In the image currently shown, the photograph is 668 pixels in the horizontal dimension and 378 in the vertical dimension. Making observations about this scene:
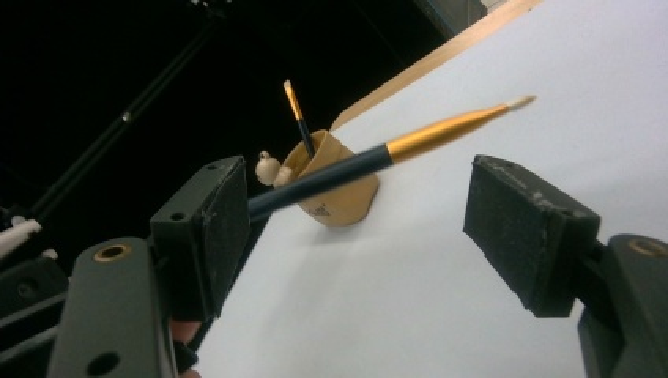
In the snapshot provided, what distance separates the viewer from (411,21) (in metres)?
1.38

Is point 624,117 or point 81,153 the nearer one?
point 624,117

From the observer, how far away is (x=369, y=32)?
52.28 inches

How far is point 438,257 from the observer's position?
227 millimetres

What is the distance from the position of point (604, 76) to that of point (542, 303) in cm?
20.3

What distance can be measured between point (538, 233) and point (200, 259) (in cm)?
7.4

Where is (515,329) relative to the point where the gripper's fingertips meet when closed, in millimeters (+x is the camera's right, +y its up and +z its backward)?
(78, -60, -49)

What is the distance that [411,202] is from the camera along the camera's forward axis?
0.28 metres

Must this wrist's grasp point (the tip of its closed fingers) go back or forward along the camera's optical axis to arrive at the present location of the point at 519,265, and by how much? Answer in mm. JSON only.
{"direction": "back", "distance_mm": 31}

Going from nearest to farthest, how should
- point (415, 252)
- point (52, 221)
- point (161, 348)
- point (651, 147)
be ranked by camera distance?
point (161, 348) → point (651, 147) → point (415, 252) → point (52, 221)

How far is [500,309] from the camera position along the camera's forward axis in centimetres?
17.3

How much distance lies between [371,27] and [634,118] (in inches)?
50.50

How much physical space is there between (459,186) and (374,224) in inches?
3.44

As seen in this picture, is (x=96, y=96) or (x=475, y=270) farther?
(x=96, y=96)

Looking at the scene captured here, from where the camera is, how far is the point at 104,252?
0.07 m

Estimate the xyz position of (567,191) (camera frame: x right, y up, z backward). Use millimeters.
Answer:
(126, -1, -183)

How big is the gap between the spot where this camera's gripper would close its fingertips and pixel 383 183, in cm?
23.2

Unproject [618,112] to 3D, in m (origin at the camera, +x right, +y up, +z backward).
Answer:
(0.157, 0.042, -0.187)

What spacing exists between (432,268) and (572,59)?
177 millimetres

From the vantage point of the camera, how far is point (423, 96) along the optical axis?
15.27 inches

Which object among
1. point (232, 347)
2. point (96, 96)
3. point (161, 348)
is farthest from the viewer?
point (96, 96)

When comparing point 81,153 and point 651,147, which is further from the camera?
point 81,153

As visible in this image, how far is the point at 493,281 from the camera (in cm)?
18.5

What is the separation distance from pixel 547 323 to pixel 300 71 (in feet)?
4.30

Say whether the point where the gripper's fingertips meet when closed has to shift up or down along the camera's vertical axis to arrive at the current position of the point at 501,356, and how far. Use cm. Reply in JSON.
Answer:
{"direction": "down", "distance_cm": 7.2}

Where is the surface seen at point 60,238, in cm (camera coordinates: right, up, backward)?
(-75.2, -13.7, -93.6)

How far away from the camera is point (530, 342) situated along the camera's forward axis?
0.15 metres
